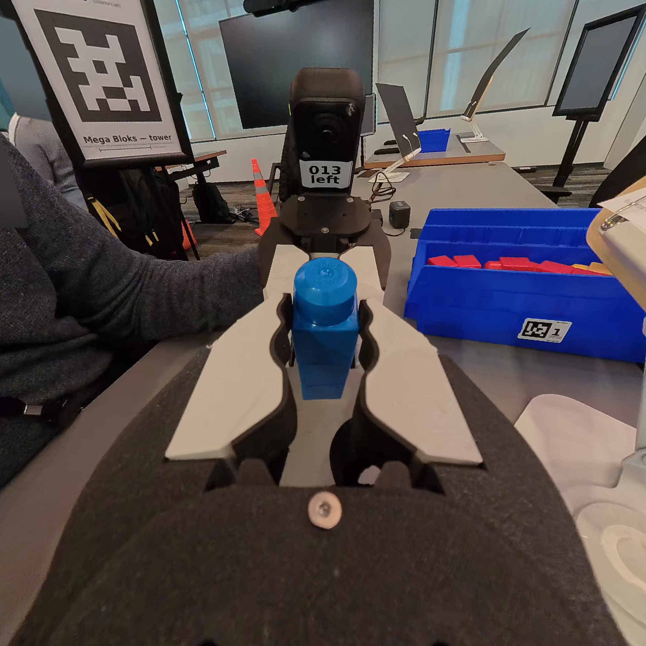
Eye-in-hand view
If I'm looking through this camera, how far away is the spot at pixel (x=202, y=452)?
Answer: about 0.062 metres
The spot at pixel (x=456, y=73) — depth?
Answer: about 3.698 metres
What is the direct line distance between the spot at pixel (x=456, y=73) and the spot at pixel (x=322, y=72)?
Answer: about 5.150 metres
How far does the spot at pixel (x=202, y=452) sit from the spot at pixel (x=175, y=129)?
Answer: about 0.825 metres
